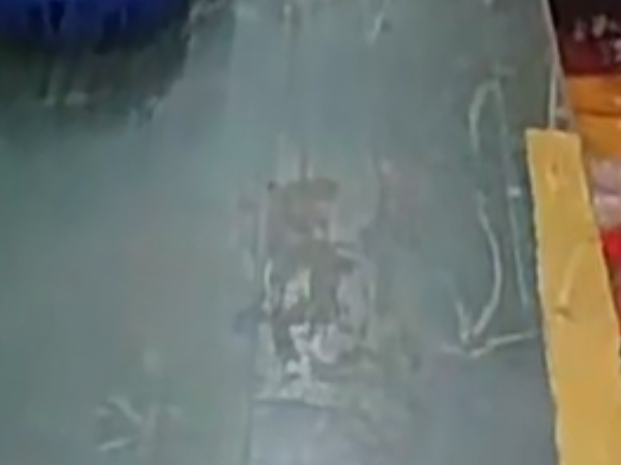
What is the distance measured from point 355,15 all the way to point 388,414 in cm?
20.3

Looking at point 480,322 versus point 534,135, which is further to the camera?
point 534,135

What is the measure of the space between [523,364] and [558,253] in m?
0.045

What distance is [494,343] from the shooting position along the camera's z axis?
0.465m

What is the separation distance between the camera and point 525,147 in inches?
21.07

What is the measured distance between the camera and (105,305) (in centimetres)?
47.0

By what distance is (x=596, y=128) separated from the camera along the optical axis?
1005 millimetres

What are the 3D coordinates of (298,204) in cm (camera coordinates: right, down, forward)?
(-0.4, -0.9, 50.9)

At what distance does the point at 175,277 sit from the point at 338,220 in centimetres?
5.6

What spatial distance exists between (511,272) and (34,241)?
145 millimetres

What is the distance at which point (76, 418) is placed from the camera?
1.442ft

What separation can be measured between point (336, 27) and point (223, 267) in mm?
144

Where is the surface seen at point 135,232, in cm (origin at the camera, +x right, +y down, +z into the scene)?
(-5.4, 0.0, 49.7)

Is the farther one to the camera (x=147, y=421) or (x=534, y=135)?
(x=534, y=135)

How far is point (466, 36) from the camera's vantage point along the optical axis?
58.6 cm

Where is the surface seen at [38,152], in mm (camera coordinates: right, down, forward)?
(-89, -26, 525)

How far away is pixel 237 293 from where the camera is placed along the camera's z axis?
0.477 metres

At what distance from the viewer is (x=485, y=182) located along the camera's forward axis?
0.518m

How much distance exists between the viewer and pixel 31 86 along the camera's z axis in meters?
0.554

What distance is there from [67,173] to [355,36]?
134mm
